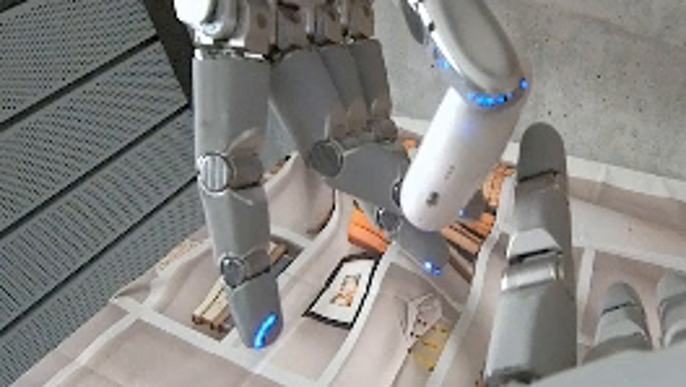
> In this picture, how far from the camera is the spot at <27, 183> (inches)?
60.6 in
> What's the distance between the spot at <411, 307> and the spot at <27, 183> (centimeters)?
109.2 cm
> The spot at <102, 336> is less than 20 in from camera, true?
No
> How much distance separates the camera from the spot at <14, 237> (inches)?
61.2 in
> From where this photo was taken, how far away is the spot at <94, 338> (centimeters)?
88.9 cm
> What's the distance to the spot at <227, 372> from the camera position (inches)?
31.6 in
